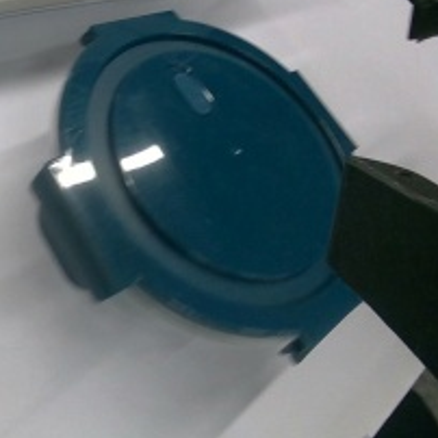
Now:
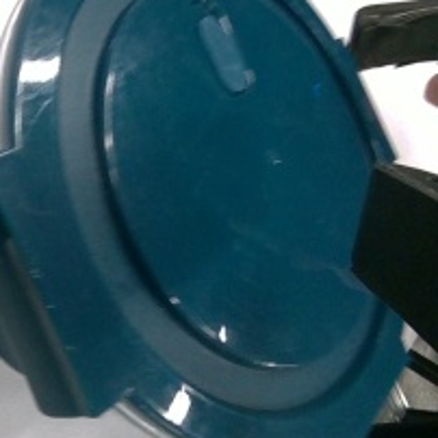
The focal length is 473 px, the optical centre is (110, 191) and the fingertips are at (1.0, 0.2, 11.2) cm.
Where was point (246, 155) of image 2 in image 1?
[213, 150]
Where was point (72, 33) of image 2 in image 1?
[91, 96]
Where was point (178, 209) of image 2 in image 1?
[170, 188]
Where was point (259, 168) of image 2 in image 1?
[223, 157]
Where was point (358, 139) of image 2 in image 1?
[315, 134]
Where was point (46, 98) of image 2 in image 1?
[79, 129]
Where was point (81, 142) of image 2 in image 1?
[101, 152]
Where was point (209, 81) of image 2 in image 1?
[183, 110]
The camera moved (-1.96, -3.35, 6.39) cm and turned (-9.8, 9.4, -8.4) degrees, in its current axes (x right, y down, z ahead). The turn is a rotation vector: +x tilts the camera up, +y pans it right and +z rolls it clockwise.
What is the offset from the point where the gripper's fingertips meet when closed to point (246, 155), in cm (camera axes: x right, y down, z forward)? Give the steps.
Match in image 1: (213, 150)
Lens distortion: small
Without the rotation = (213, 150) rotated by (9.8, -9.4, 8.4) degrees = (146, 79)
Disparity in x = 146 - 246 = -100 px
Pixels from centre = 146 - 110 = 36 px
Depth = (focal length * move right - pixels from centre * move ahead) / disparity = (473 * (-1.96) - 36 * 6.39) / (-100) = (-927.08 - 230.04) / (-100) = -1157.12 / (-100) = 11.6 cm
Right of the camera = (x - centre x) * depth / focal length = (246 - 110) * 11.6 / 473 = 3.3 cm
Down from the camera = (y - centre y) * depth / focal length = (155 - 191) * 11.6 / 473 = -0.9 cm
Offset = (right, down, depth) - fingertips = (3.3, -0.9, 11.6) - (1.0, 0.2, 11.2) = (2.3, -1.1, 0.4) cm
Is that point where the fingertips would close? maybe
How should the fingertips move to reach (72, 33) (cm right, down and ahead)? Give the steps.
Match in image 1: (91, 96)
Lens distortion: small
Without the rotation = (91, 96) rotated by (9.8, -9.4, 8.4) degrees = (31, -2)
Disparity in x = 31 - 72 = -41 px
Pixels from centre = 31 - 110 = -79 px
Depth = (focal length * move right - pixels from centre * move ahead) / disparity = (473 * (-1.96) - (-79) * 6.39) / (-41) = (-927.08 - (-504.81)) / (-41) = -422.27 / (-41) = 10.3 cm
Right of the camera = (x - centre x) * depth / focal length = (72 - 110) * 10.3 / 473 = -0.8 cm
Down from the camera = (y - centre y) * depth / focal length = (33 - 191) * 10.3 / 473 = -3.4 cm
Offset = (right, down, depth) - fingertips = (-0.8, -3.4, 10.3) - (1.0, 0.2, 11.2) = (-1.8, -3.6, -0.9) cm
Is that point where the fingertips would close? no
